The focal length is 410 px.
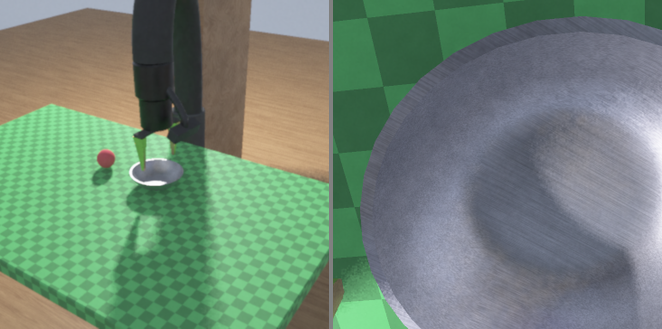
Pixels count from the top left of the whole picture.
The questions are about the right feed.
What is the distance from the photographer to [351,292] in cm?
15.2

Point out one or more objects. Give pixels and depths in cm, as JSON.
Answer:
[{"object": "bowl", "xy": [574, 203], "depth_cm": 12.8}]

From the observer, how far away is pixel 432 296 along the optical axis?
12.3cm

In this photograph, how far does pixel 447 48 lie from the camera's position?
0.118 meters

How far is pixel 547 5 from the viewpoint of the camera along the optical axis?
112 mm

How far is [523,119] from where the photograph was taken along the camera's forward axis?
11.9cm

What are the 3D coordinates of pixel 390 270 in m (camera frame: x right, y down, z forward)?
(-0.029, 0.029, 0.113)

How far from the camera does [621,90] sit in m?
0.108

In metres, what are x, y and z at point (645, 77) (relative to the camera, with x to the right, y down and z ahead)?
(0.037, -0.021, 0.100)

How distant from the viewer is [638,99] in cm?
10.9

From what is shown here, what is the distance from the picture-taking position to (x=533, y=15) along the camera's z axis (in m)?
0.113
